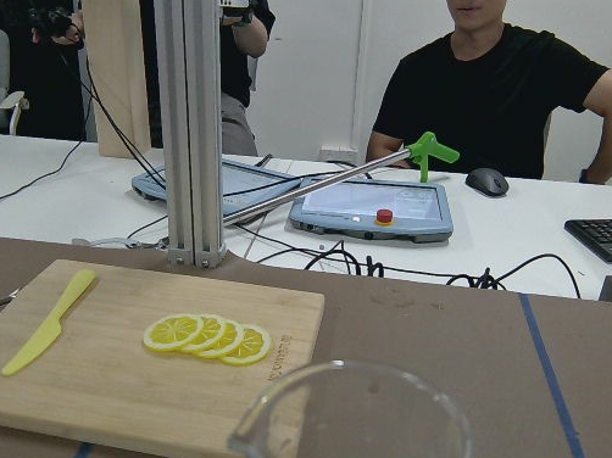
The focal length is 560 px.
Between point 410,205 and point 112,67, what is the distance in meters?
0.73

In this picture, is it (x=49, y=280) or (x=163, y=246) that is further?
(x=163, y=246)

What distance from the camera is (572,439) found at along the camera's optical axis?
1.591ft

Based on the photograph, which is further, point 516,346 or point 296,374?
point 516,346

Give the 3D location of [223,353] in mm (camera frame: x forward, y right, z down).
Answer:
(527, -77, 116)

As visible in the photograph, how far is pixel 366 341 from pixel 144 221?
605 mm

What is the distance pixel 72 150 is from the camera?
138.3cm

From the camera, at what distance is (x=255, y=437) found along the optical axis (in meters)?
0.16

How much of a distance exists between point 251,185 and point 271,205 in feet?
0.42

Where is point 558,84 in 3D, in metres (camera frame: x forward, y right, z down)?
(1.411, 0.633, -0.362)

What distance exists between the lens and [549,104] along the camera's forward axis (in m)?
1.46

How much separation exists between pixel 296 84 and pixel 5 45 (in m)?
1.25

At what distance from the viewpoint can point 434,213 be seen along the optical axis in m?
1.06

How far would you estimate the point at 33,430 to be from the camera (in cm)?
46.2

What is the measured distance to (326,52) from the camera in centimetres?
244.2

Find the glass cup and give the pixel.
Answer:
(354, 441)

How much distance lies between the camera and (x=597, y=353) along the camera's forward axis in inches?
23.25

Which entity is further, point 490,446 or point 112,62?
point 112,62
